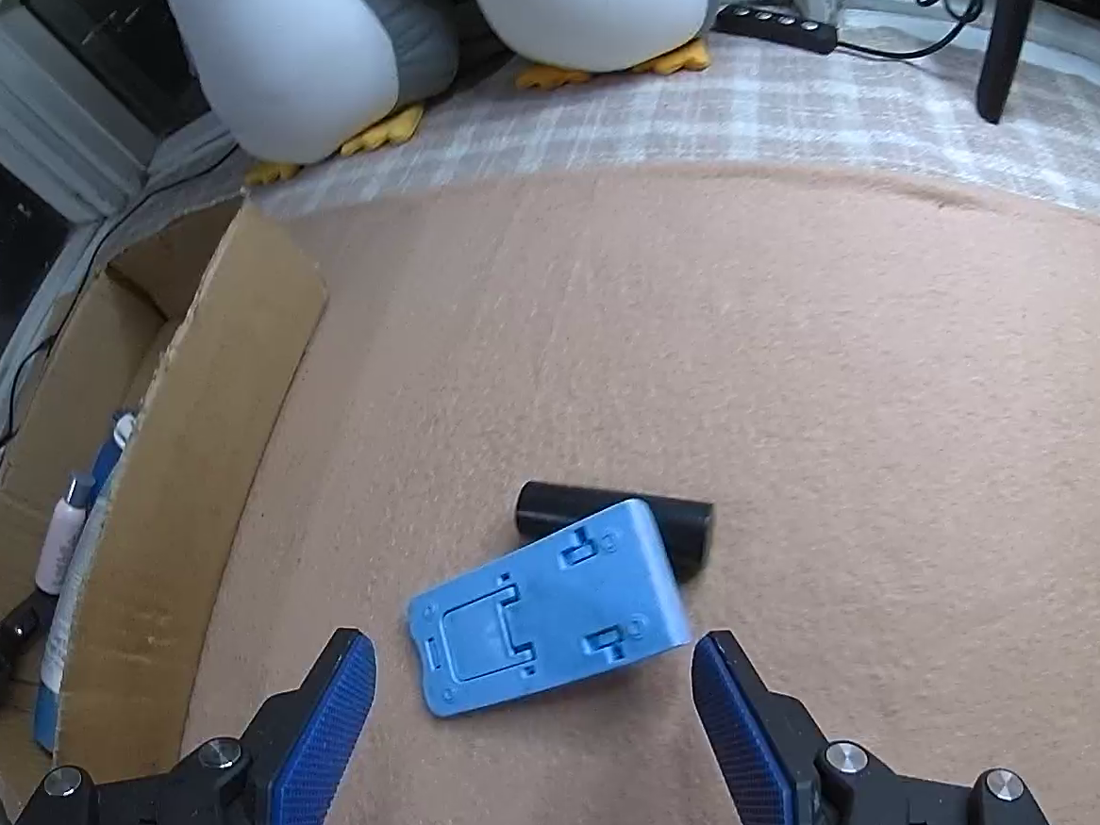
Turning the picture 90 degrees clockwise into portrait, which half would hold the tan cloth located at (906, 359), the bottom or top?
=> bottom
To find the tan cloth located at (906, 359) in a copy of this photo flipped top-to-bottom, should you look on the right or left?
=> right
